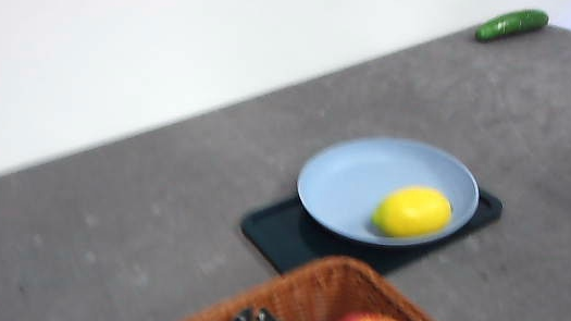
the plate depth (from camera): 25 in
estimated depth of the brown wicker basket: 17 in
the lemon at (413, 211) grip opening: 3 in
